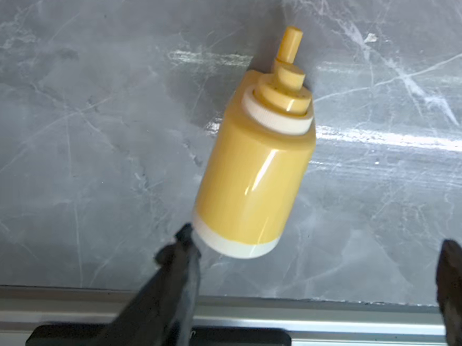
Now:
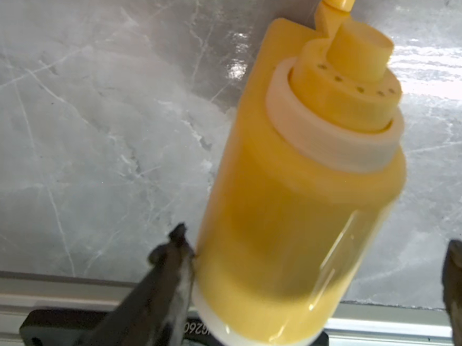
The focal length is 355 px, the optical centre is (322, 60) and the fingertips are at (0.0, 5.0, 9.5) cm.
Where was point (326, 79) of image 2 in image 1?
[270, 89]
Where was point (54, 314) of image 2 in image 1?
[57, 328]
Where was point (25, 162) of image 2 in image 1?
[61, 182]
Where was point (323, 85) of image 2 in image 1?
[269, 93]
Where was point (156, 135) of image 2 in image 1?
[162, 156]
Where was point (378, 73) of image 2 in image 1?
[298, 85]
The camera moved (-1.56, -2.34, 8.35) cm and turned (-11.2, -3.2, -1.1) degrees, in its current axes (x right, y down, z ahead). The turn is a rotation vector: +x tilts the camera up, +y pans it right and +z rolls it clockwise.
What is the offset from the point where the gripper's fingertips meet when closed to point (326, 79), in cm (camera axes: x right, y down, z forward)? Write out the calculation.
Same point in image 1: (270, 89)
Lens distortion: small
Corrected for the turn = (270, 89) rotated by (11.2, 3.2, 1.1) degrees = (290, 19)
Disparity in y = 19 − 79 = -60 px
Pixels from centre = 19 − 60 = -41 px
Depth = (focal length × move down − pixels from centre × move ahead) ÷ disparity = (355 × (-2.34) − (-41) × 8.35) ÷ (-60) = (-830.7 − (-342.35)) ÷ (-60) = -488.35 ÷ (-60) = 8.1 cm
Right of the camera = (x − centre x) × depth ÷ focal length = (326 − 322) × 8.1 ÷ 355 = 0.1 cm
Down from the camera = (y − centre y) × depth ÷ focal length = (79 − 60) × 8.1 ÷ 355 = 0.4 cm
From the fingertips = (right, down, depth) − fingertips = (0.1, 0.4, 8.1) − (0.0, 5.0, 9.5) = (0.1, -4.6, -1.4) cm
Would the fingertips close on that exact spot? no
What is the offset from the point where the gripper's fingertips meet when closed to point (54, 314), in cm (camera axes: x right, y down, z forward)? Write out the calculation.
Same point in image 1: (57, 328)
Lens distortion: small
Corrected for the turn = (57, 328) rotated by (11.2, 3.2, 1.1) degrees = (110, 221)
Disparity in y = 221 − 314 = -93 px
Pixels from centre = 221 − 60 = 161 px
Depth = (focal length × move down − pixels from centre × move ahead) ÷ disparity = (355 × (-2.34) − 161 × 8.35) ÷ (-93) = (-830.7 − 1344.35) ÷ (-93) = -2175.05 ÷ (-93) = 23.4 cm
Right of the camera ≈ -17.7 cm
Down from the camera ≈ 15.8 cm
From the fingertips = (right, down, depth) − fingertips = (-17.7, 15.8, 23.4) − (0.0, 5.0, 9.5) = (-17.7, 10.8, 13.9) cm
Would the fingertips close on that exact spot? no
